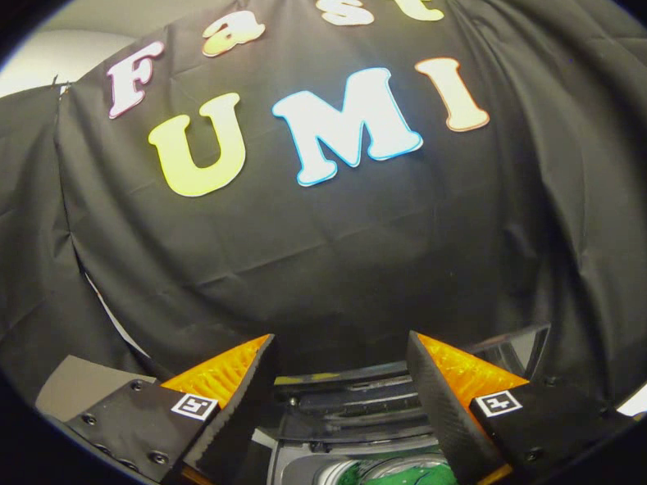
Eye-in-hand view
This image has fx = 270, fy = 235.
Which of the spot at pixel (371,60) and the spot at pixel (132,342) is at the greater distance from the camera?
Answer: spot at pixel (132,342)
Which of the spot at pixel (495,163) and the spot at pixel (166,356) is at the greater distance from the camera?
Answer: spot at pixel (166,356)
Is the spot at pixel (217,210) less than 0.4 m out from the lens? Return a boolean.
Answer: False
What distance is the spot at pixel (483,248) from the camera at, in m? Digits only.
Answer: 0.758
Find the distance between the spot at pixel (333,216) and the camera. (in m) Digits only.
Answer: 0.736
